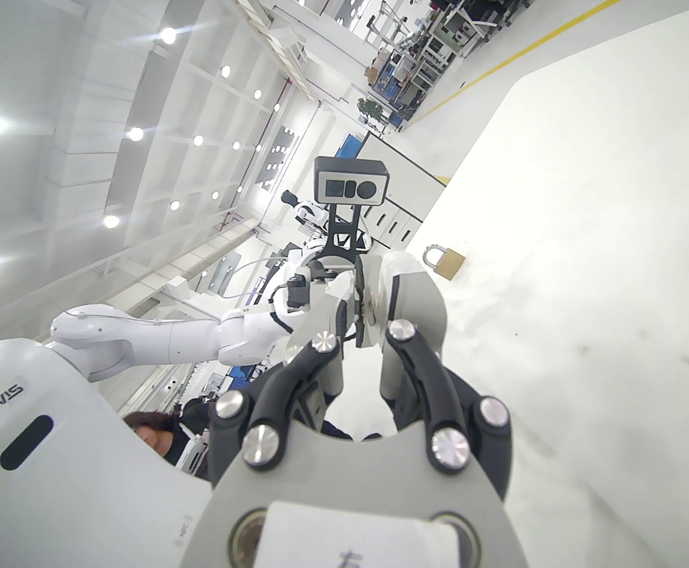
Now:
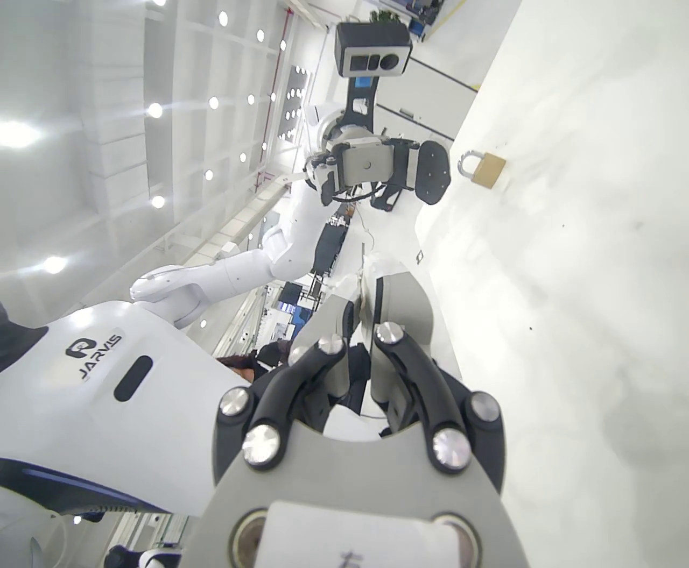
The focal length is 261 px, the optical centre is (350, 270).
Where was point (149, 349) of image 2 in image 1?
[53, 408]
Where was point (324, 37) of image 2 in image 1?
[315, 109]
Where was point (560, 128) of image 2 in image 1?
[514, 243]
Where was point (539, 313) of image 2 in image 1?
hidden
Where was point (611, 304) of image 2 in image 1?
[563, 428]
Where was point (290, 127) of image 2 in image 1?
[269, 177]
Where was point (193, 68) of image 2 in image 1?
[185, 105]
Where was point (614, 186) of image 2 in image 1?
[563, 309]
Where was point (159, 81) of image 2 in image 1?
[148, 109]
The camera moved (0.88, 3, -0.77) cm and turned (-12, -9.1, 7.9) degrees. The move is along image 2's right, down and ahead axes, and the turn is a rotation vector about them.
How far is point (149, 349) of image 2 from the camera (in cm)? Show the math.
Same point in image 1: (53, 408)
Lens distortion: too large to triangulate
Depth by eye ≈ 38.0 cm
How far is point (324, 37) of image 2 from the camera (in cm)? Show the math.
Same point in image 1: (315, 109)
Lens distortion: too large to triangulate
Depth by eye ≈ 502.8 cm
